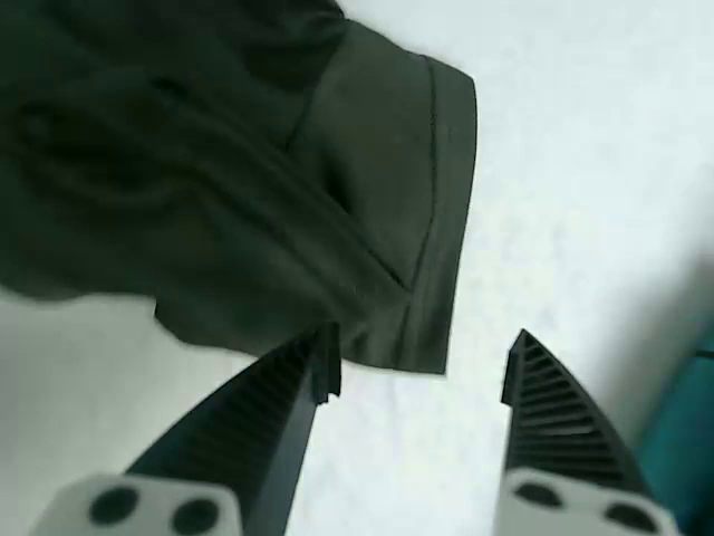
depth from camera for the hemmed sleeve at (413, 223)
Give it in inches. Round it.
~8 inches

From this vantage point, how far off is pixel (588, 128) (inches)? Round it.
~8 inches

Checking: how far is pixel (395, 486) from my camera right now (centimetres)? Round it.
~20 centimetres

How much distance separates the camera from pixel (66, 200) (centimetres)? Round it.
~18 centimetres

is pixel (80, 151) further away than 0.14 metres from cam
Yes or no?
yes

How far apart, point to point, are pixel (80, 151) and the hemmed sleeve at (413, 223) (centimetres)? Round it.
~12 centimetres

